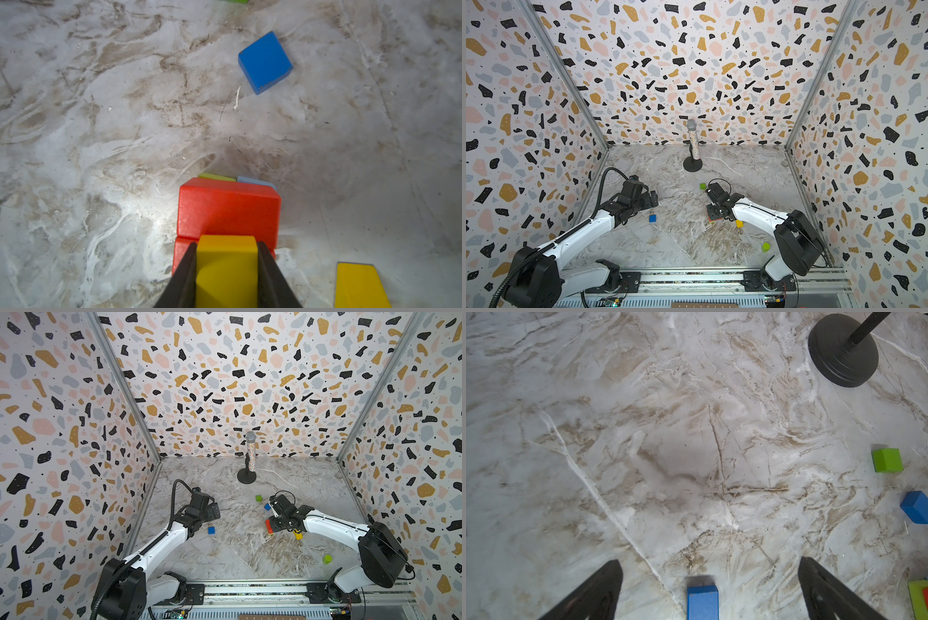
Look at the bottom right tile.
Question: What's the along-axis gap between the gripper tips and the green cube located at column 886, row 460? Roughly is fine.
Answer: 16 centimeters.

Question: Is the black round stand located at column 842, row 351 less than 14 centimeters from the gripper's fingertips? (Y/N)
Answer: N.

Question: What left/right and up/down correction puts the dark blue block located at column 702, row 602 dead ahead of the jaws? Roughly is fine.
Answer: 1 centimeter to the left, 9 centimeters down.

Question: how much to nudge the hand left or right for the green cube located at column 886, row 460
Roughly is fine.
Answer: 24 centimeters to the right.

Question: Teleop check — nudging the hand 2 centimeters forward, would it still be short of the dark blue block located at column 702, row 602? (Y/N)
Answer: Y.

